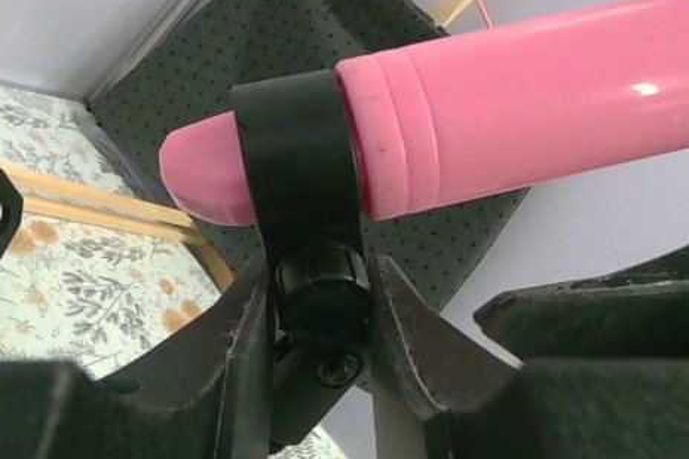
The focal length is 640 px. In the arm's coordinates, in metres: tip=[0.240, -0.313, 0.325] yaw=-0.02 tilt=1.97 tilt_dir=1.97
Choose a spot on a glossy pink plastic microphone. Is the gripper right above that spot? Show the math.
Glossy pink plastic microphone: at (496, 109)
Spot straight below the gripper: below the image
Gap right in the image ≈ -0.005 m
Gap up in the image ≈ -0.021 m (as if seen from straight overhead; perspective puts the point's pixel above the landing spot)
Image right, in the arm's axes = (cos(yaw), sin(yaw)) = (cos(-0.02), sin(-0.02)) = (1.000, -0.020)
Image up, in the arm's axes = (-sin(yaw), cos(yaw)) = (0.020, 1.000)
Move = gap right * image right + gap up * image up = -0.005 * (1.000, -0.020) + (-0.021) * (0.020, 1.000) = (-0.005, -0.021) m
Target = tip + move = (0.240, -0.313) + (-0.005, -0.021) = (0.235, -0.334) m
Distance to move = sqrt((-0.005)^2 + (-0.021)^2) = 0.022 m
Lined up (within 0.02 m)? 0.022 >= 0.02, so no
